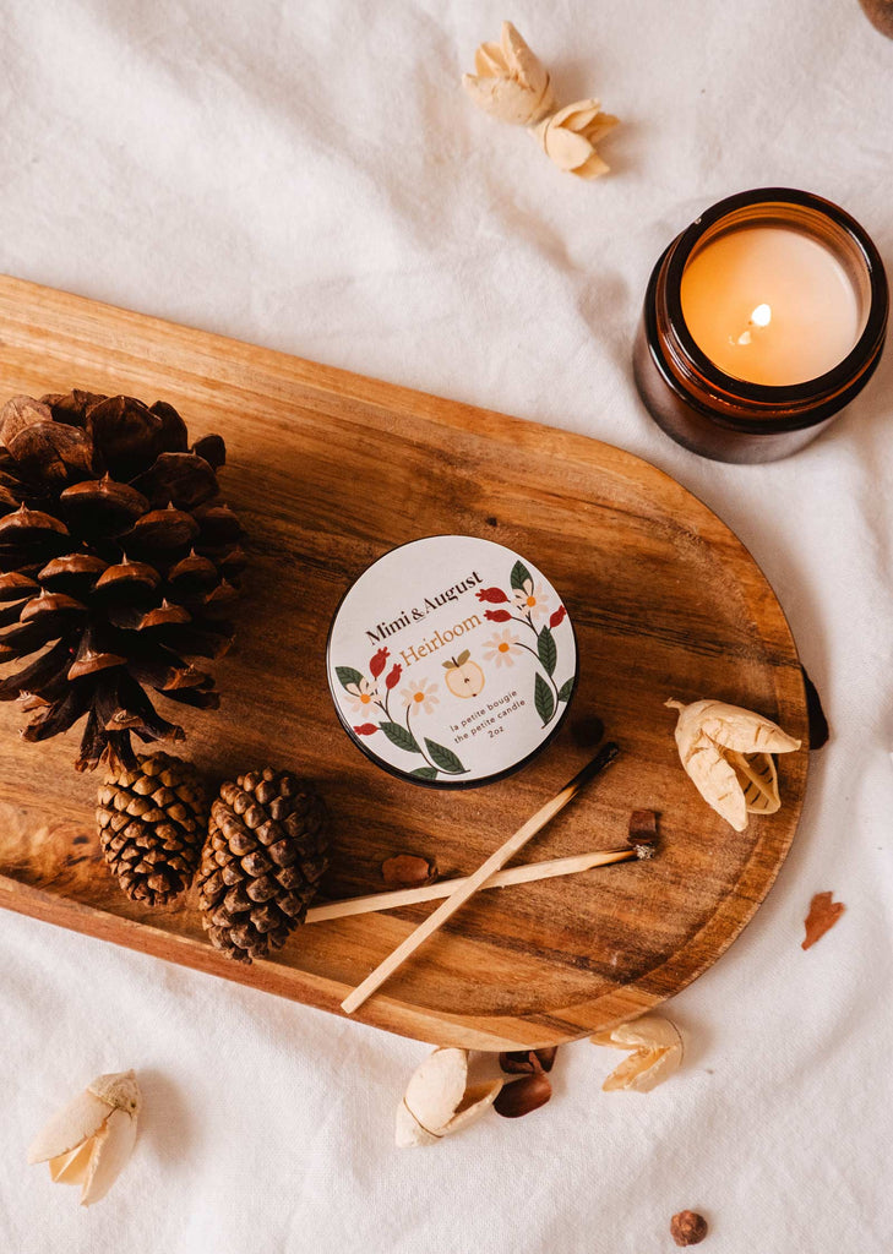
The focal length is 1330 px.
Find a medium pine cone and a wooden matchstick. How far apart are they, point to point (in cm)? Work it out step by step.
Medium pine cone: at (261, 863), depth ≈ 31.3 cm
Wooden matchstick: at (491, 883), depth ≈ 33.4 cm
Gap across the image ≈ 5.6 cm
Depth gap = 33.4 - 31.3 = 2.1 cm
Straight-line distance = √(gap across the image² + depth gap²) = √(5.6² + 2.1²) = 6.0 cm
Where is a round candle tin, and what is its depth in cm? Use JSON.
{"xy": [452, 661], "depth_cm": 32.4}
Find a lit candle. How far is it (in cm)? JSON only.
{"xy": [771, 305], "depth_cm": 34.1}
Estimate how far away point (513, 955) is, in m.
0.336
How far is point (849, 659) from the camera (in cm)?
35.2
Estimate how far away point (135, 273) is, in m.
0.369
